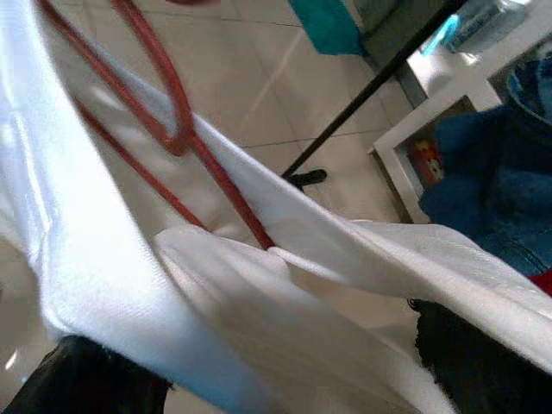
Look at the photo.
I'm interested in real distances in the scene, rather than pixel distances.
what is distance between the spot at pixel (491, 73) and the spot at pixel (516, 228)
Approx. 705 mm.
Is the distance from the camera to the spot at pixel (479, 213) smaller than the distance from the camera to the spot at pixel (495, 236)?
Nope.
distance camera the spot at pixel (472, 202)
Approx. 553 mm.
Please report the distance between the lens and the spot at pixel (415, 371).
Approx. 81 mm.
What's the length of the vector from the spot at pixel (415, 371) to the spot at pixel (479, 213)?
Approx. 519 mm.
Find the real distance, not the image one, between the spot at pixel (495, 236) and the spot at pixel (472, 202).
Approx. 110 mm.
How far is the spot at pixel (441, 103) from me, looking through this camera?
Approx. 1070 mm.
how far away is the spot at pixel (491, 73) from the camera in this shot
Approx. 955 mm.
